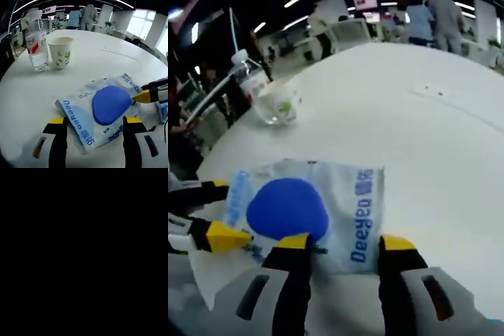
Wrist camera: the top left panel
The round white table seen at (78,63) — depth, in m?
0.244 m.
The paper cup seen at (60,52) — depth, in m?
0.166 m.
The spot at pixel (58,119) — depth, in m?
0.098 m.
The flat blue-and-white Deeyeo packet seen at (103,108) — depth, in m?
0.135 m.
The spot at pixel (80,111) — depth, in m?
0.130 m.
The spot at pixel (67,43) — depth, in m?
0.157 m.
